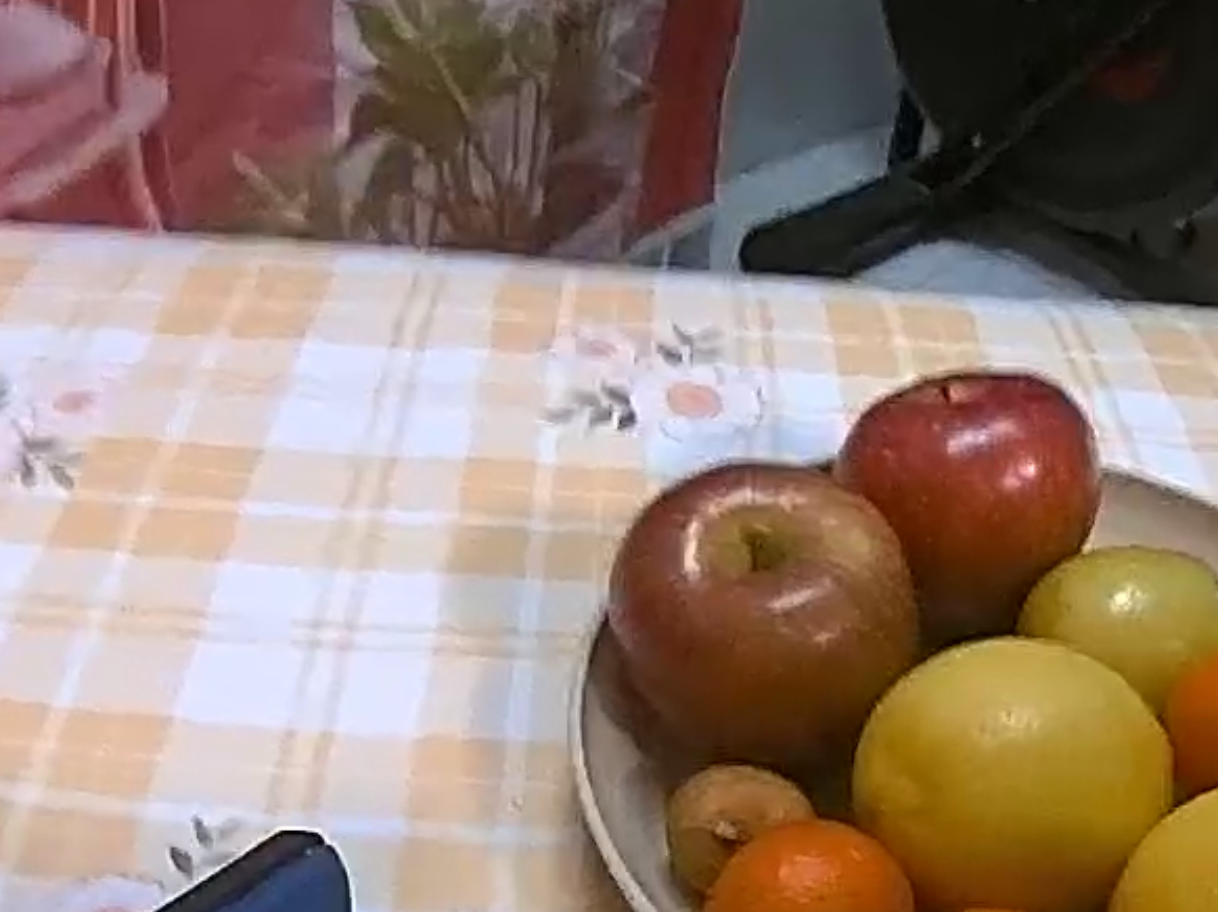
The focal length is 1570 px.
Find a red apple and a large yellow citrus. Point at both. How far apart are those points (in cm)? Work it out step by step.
Red apple: at (760, 609), depth ≈ 29.9 cm
Large yellow citrus: at (1018, 768), depth ≈ 27.4 cm
Offset across the image ≈ 5.4 cm
Depth offset = 29.9 − 27.4 = 2.5 cm
Distance = √(offset across the image² + depth offset²) = √(5.4² + 2.5²) = 6.0 cm
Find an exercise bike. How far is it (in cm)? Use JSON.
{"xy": [1110, 24], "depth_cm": 138.5}
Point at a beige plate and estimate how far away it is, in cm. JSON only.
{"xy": [610, 749], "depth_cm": 31.1}
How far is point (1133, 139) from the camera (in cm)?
144.2
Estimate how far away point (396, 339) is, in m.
0.460
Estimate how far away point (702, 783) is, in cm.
29.6
